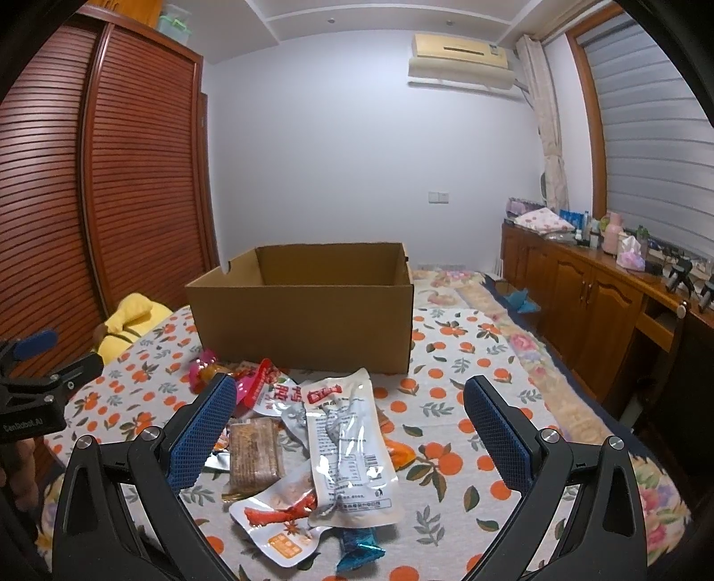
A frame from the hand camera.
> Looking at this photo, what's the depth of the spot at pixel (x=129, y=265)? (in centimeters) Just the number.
78.1
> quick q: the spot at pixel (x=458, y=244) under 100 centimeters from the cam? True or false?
false
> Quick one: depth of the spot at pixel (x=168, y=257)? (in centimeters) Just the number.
101.7
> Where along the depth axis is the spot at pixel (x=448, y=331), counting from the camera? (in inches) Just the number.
17.1
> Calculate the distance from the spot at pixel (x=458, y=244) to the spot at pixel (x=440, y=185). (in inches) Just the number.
20.5
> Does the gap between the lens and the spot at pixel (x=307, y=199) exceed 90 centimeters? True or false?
true
